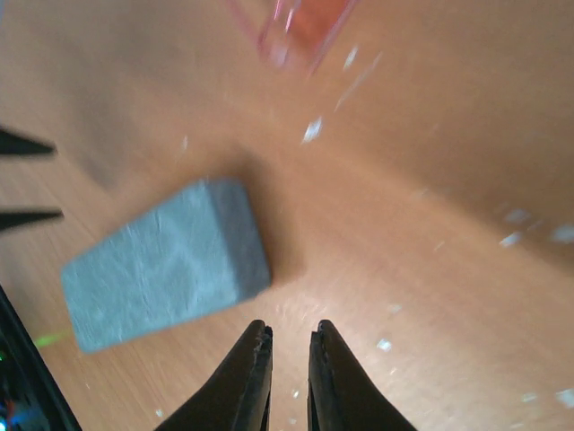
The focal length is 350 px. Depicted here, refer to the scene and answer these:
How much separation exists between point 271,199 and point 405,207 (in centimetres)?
7.3

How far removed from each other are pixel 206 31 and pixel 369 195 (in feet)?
0.488

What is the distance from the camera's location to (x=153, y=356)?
25.4 centimetres

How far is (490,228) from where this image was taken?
13.9 cm

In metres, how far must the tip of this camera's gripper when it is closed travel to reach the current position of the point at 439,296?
0.084

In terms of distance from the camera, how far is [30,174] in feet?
1.167

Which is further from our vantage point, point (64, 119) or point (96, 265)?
point (64, 119)

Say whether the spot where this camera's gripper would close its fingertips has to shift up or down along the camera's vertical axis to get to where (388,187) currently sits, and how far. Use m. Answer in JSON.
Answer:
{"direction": "up", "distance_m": 0.045}

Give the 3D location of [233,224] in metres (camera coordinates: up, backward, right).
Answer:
(-0.006, -0.183, -0.028)

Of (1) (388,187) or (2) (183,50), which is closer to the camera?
(1) (388,187)

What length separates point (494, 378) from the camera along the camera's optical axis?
13.9 centimetres

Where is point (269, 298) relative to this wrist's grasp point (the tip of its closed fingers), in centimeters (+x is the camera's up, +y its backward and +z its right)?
(-1.5, -10.2, -1.1)

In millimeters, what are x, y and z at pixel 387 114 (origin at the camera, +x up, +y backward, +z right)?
(45, -160, 46)

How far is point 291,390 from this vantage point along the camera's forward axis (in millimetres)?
191

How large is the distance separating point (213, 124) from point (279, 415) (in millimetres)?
175

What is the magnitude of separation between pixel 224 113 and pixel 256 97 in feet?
0.082

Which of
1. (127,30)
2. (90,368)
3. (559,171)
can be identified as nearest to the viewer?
(559,171)

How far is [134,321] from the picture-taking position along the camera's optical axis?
0.210m

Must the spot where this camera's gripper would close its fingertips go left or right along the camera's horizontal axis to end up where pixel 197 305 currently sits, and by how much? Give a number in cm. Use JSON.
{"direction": "left", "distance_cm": 4.7}

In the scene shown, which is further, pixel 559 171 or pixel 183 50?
pixel 183 50

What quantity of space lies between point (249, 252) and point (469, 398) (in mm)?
118

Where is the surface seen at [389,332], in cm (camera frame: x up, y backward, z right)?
(-5.5, -16.1, 4.8)

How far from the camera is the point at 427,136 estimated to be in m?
0.151

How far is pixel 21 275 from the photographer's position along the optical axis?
372mm

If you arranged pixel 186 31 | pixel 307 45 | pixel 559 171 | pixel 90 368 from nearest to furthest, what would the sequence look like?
pixel 559 171 < pixel 307 45 < pixel 186 31 < pixel 90 368

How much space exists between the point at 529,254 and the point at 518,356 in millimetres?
40

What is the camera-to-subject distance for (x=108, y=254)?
22.2 centimetres
